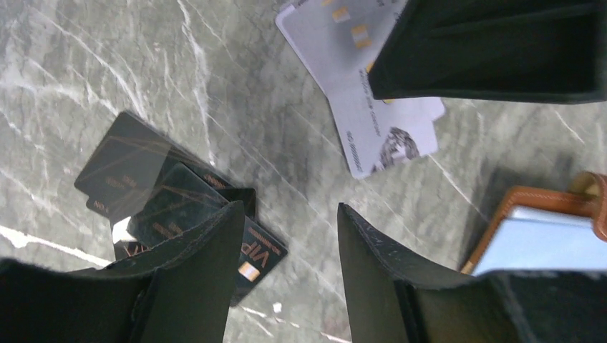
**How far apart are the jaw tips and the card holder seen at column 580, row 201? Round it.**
17 cm

